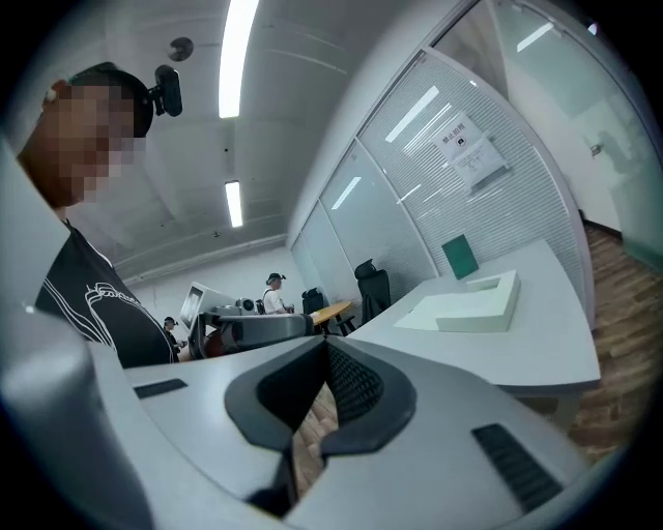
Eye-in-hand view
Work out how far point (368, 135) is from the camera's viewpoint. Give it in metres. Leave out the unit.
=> 1.34
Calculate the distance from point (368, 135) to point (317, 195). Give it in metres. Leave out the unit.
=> 1.24
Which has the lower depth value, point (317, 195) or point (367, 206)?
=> point (367, 206)
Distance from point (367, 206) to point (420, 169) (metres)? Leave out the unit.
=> 0.70
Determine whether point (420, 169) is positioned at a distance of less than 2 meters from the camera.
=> Yep.
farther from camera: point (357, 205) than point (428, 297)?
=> Yep.
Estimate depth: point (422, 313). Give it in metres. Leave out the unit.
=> 0.71
